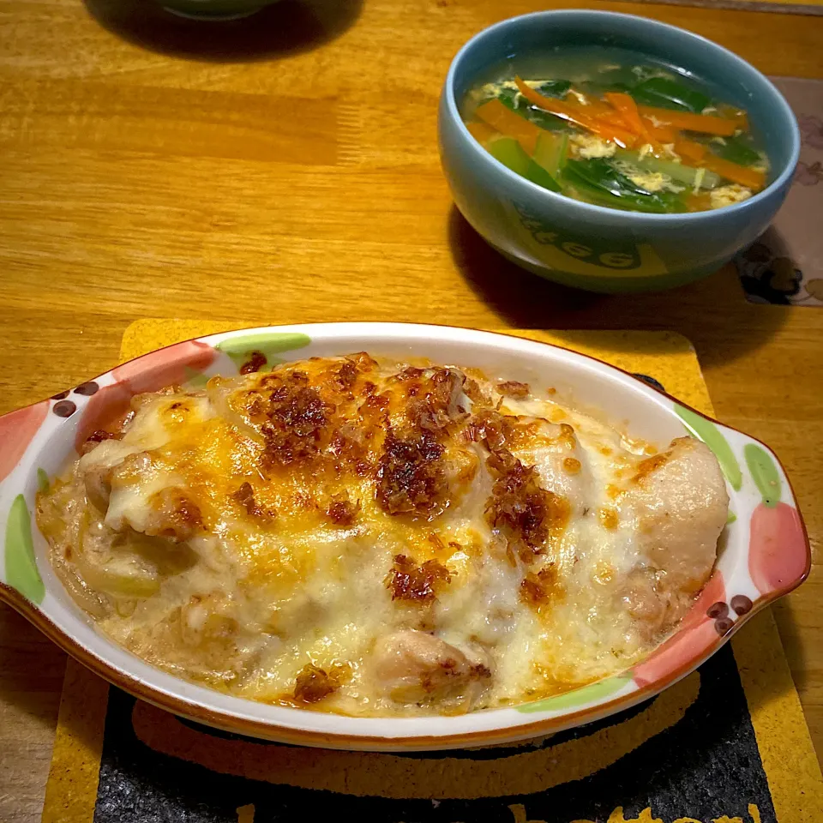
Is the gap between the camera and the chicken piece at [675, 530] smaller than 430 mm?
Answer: Yes.
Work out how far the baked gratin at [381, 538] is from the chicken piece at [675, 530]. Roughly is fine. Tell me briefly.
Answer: About 82 mm apart.
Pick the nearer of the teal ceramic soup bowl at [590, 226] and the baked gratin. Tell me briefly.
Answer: The baked gratin sits closer.
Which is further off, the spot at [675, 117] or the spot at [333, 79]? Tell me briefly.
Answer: The spot at [333, 79], it's more distant.
